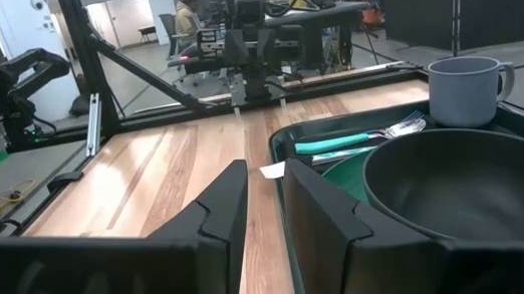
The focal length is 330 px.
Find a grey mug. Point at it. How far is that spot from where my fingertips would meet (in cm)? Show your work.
Where the fingertips would meet: pixel (265, 172), depth ≈ 10.9 cm
Grey mug: pixel (464, 76), depth ≈ 43.5 cm
Forward = object depth - fingertip depth = 43.5 - 10.9 = 32.6 cm
Right of the fingertips ≈ 29.9 cm
Down from the fingertips ≈ -7.2 cm
Straight-line distance = √(forward² + right² + down²) = √(32.6² + 29.9² + (-7.2)²) = 44.8 cm
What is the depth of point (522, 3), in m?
3.530
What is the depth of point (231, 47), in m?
0.560
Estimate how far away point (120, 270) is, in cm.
3.6
